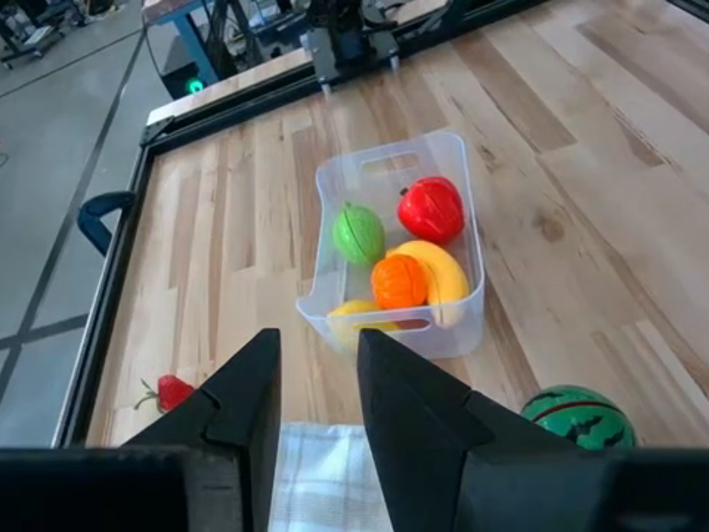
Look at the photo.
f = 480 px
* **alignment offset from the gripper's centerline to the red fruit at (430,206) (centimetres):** 11.8 to the right and 3.6 down
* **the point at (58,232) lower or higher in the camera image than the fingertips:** higher
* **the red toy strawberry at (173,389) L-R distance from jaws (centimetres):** 11.4 to the left
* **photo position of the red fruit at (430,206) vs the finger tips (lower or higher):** higher
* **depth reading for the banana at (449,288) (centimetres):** 38.4
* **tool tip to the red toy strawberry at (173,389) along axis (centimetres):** 28.4
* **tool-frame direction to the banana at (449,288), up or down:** down
